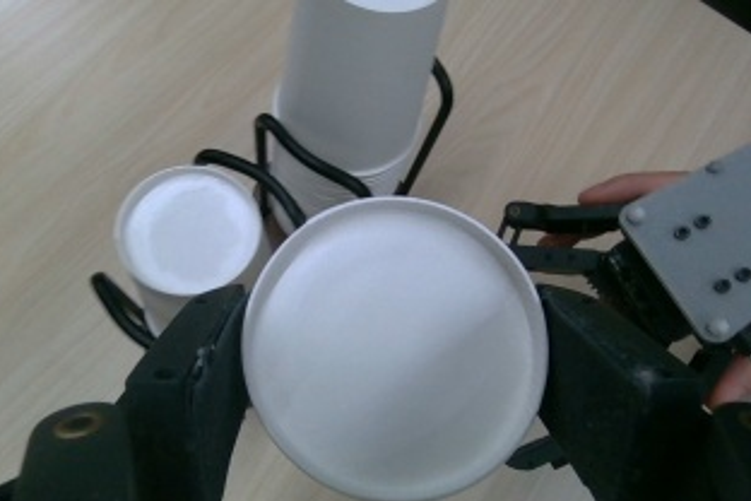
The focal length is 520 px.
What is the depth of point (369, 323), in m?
0.091
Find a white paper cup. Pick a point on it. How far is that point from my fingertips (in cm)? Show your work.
Where the fingertips would meet: at (384, 324), depth ≈ 11.4 cm
White paper cup: at (191, 244), depth ≈ 19.5 cm
Forward = object depth - fingertip depth = 19.5 - 11.4 = 8.1 cm
Right of the fingertips ≈ -6.5 cm
Down from the fingertips ≈ -2.4 cm
Straight-line distance = √(forward² + right² + down²) = √(8.1² + (-6.5)² + (-2.4)²) = 10.7 cm
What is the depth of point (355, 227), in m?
0.094
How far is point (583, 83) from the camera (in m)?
0.430
